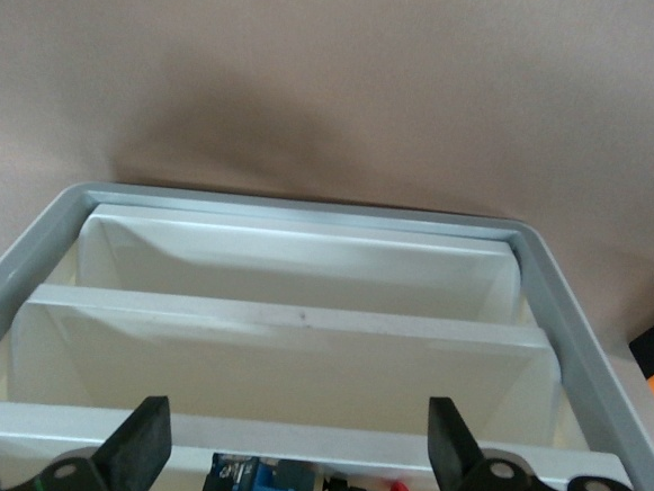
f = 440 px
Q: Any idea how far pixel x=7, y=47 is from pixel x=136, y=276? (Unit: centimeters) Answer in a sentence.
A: From pixel x=7, y=47 to pixel x=136, y=276 it is 13.9 cm.
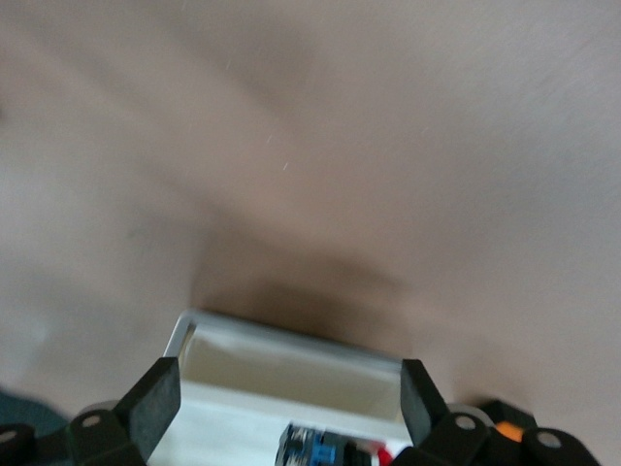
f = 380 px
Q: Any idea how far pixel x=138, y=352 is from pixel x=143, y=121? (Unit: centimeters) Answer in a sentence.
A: From pixel x=138, y=352 to pixel x=143, y=121 it is 35.0 cm.
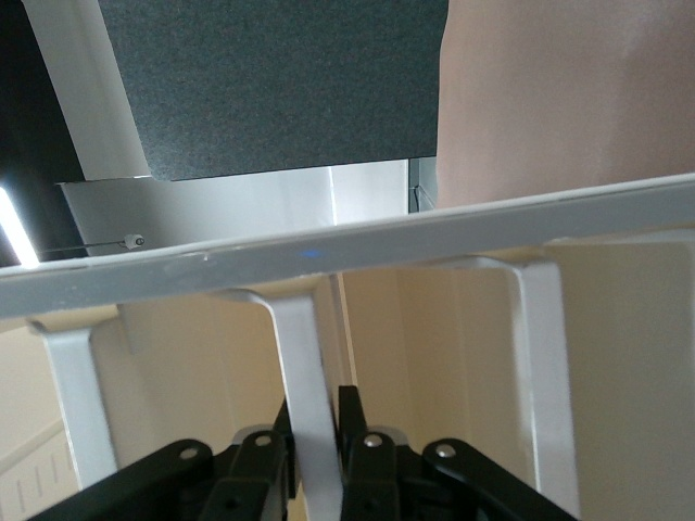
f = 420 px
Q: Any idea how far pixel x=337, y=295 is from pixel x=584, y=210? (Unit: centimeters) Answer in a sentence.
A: From pixel x=337, y=295 to pixel x=584, y=210 it is 8.6 cm.
